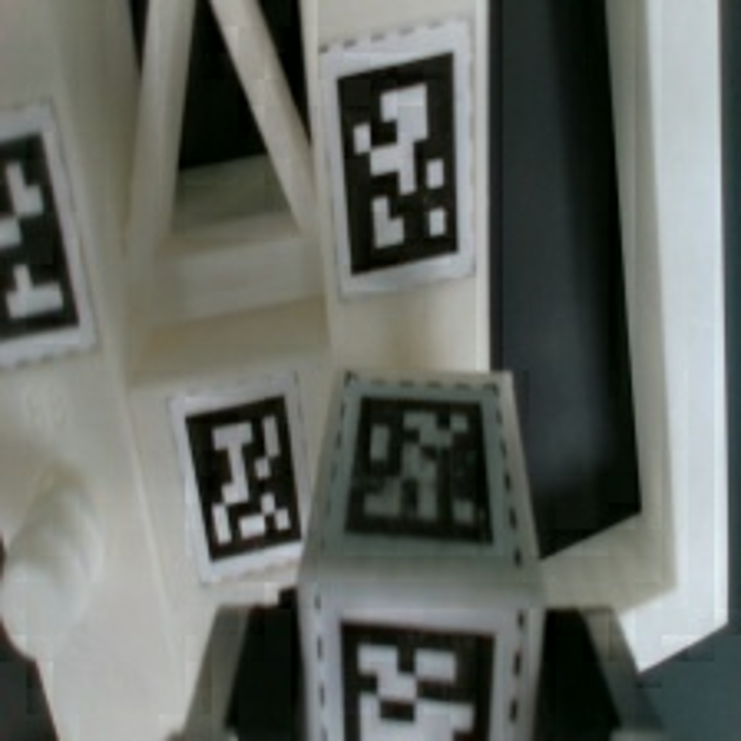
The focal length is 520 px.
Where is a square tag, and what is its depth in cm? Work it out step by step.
Pixel: (398, 104)
Endpoints: (331, 162), (467, 152)
Span in the image = sqrt((467 - 331)**2 + (162 - 152)**2) = 136 px
True span ~ 2.9 cm
Distance from the camera = focal length * true span / span in the image = 520 * 2.9 / 136 = 11.1 cm
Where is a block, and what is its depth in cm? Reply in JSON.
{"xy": [421, 597], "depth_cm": 7.0}
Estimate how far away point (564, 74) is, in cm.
18.5
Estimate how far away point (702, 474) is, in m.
0.191
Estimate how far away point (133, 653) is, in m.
0.139
